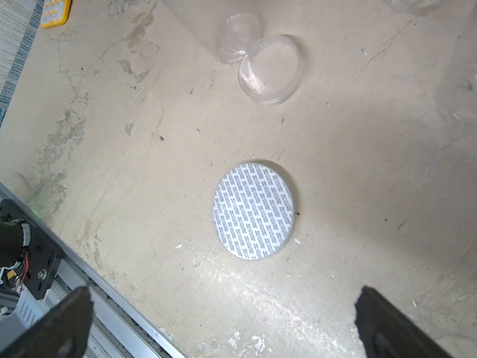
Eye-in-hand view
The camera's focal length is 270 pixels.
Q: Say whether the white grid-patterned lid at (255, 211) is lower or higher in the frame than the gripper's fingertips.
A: Higher.
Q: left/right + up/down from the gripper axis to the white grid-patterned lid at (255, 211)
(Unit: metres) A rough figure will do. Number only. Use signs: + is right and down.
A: 0.03, 0.07
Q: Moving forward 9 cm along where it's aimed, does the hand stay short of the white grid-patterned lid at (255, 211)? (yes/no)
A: Yes.
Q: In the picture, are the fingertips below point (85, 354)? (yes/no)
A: No.
